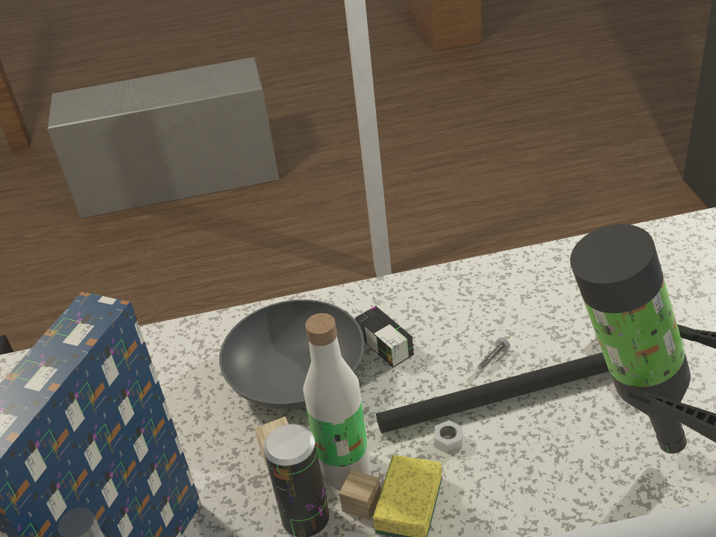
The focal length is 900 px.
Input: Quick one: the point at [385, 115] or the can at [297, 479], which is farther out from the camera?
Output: point at [385, 115]
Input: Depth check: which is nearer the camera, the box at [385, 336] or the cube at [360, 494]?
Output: cube
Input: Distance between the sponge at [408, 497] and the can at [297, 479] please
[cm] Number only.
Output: 13.5
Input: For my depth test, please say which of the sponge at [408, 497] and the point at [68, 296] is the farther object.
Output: point at [68, 296]
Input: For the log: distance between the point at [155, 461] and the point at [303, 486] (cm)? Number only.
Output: 15.3
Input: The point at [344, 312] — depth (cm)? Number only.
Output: 118.3
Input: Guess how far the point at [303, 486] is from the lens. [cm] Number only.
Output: 92.1
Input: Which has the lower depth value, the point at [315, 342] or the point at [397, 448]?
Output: point at [315, 342]
